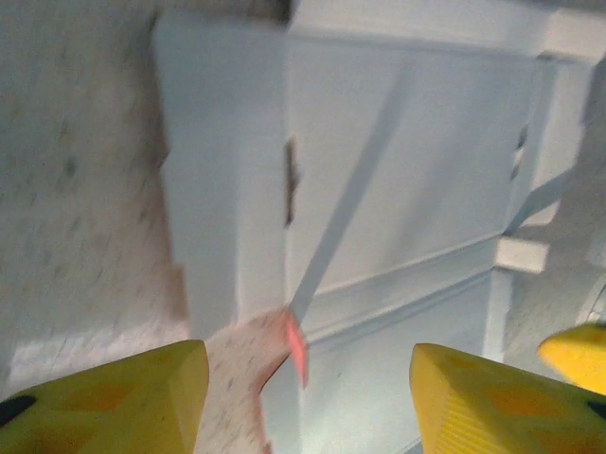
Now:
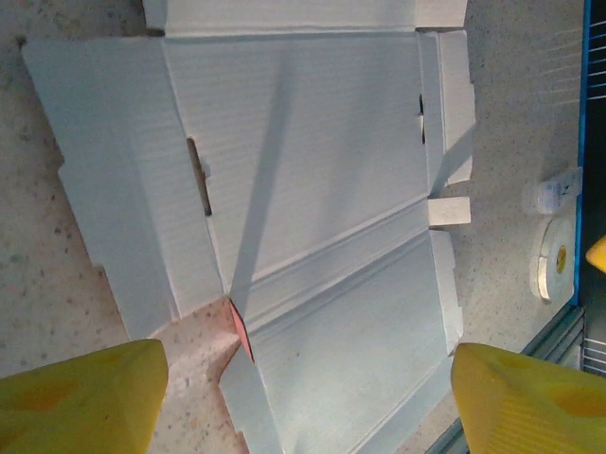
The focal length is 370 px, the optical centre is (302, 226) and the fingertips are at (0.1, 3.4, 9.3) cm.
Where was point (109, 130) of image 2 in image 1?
[215, 121]
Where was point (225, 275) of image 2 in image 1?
[290, 286]
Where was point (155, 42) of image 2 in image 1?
[283, 26]
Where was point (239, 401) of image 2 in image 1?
[273, 411]
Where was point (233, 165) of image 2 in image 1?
[325, 175]
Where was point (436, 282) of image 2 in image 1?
[485, 323]
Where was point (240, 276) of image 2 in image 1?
[303, 289]
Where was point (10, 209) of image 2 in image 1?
[102, 189]
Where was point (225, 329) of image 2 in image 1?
[277, 340]
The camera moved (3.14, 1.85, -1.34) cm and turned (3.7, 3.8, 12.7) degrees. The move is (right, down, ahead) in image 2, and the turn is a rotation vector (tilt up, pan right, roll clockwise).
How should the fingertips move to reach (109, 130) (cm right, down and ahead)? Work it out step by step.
Match in image 1: (215, 121)
Lens distortion: small
With the camera's turn undone = (215, 121) rotated by (-3.7, -3.8, -12.7) degrees = (172, 169)
Parallax in x = 172 - 109 = 63 px
Pixels from centre = 172 - 302 = -130 px
Depth = (focal length × move right - pixels from centre × move ahead) / parallax = (370 × 3.14 - (-130) × (-1.34)) / 63 = (1161.8 - 174.2) / 63 = 987.6 / 63 = 15.7 cm
Right of the camera = (x - centre x) × depth / focal length = (109 - 302) × 15.7 / 370 = -8.2 cm
Down from the camera = (y - centre y) × depth / focal length = (130 - 226) × 15.7 / 370 = -4.1 cm
From the fingertips = (right, down, depth) - fingertips = (-8.2, -4.1, 15.7) - (0.1, 3.4, 9.3) = (-8.3, -7.5, 6.4) cm
Would the fingertips close on that exact spot? no
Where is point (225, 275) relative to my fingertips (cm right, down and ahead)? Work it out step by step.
Match in image 1: (290, 286)
Lens distortion: small
With the camera's turn undone = (290, 286) rotated by (-3.7, -3.8, -12.7) degrees = (282, 315)
Parallax in x = 282 - 225 = 57 px
Pixels from centre = 282 - 302 = -20 px
Depth = (focal length × move right - pixels from centre × move ahead) / parallax = (370 × 3.14 - (-20) × (-1.34)) / 57 = (1161.8 - 26.8) / 57 = 1135 / 57 = 19.9 cm
Right of the camera = (x - centre x) × depth / focal length = (225 - 302) × 19.9 / 370 = -4.1 cm
Down from the camera = (y - centre y) × depth / focal length = (275 - 226) × 19.9 / 370 = 2.6 cm
From the fingertips = (right, down, depth) - fingertips = (-4.1, 2.6, 19.9) - (0.1, 3.4, 9.3) = (-4.2, -0.8, 10.6) cm
Would the fingertips close on that exact spot? no
